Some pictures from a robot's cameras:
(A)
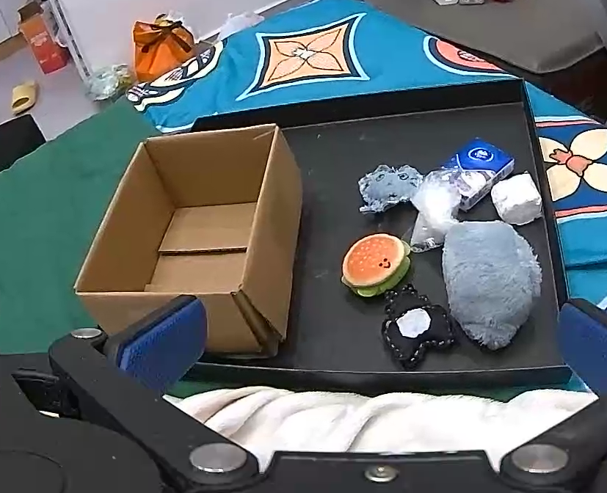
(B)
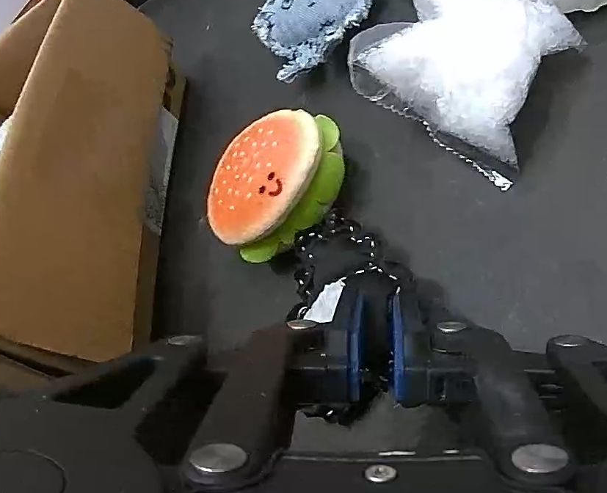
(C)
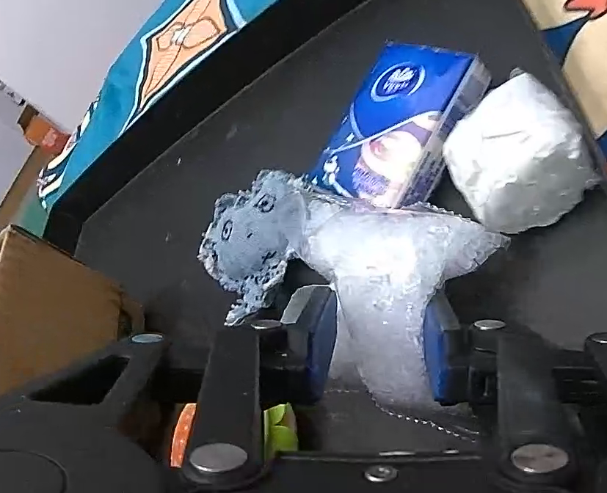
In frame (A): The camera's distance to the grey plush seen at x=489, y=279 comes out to 363 millimeters.
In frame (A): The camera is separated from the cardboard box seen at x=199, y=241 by 542 millimeters.
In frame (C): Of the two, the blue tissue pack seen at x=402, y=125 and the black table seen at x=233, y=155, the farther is the black table.
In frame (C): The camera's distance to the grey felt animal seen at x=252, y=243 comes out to 233 millimeters.
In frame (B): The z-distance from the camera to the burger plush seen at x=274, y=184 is 189 millimeters.
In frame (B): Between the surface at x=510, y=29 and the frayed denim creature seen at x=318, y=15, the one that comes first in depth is the surface at x=510, y=29.
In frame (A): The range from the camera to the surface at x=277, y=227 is 459 millimeters.
